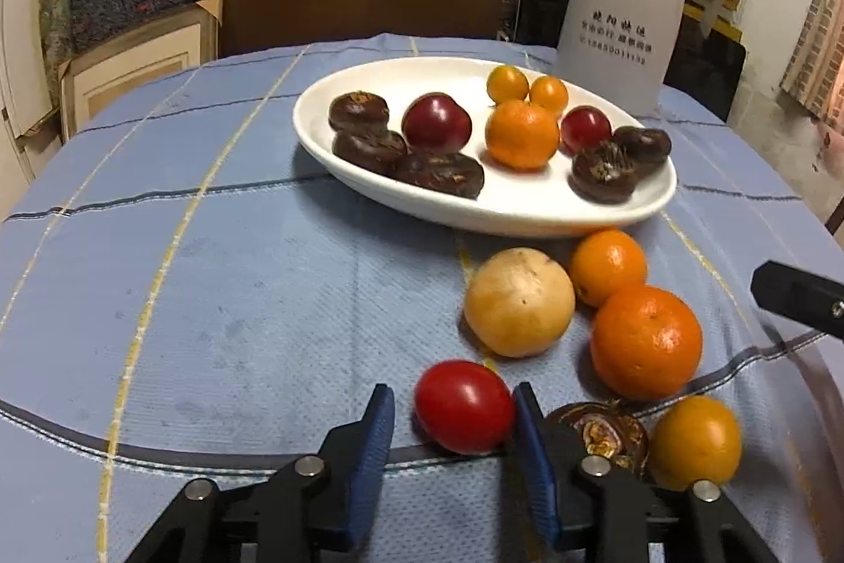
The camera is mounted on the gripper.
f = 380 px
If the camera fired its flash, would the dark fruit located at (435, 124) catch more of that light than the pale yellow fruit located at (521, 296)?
no

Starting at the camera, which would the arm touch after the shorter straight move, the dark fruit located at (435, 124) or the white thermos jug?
the dark fruit

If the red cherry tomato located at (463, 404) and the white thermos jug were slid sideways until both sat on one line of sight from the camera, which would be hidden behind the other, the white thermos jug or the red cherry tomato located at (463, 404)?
the white thermos jug

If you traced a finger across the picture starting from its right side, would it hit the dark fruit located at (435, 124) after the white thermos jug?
yes

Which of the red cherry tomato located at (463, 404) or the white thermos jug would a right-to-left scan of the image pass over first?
the white thermos jug

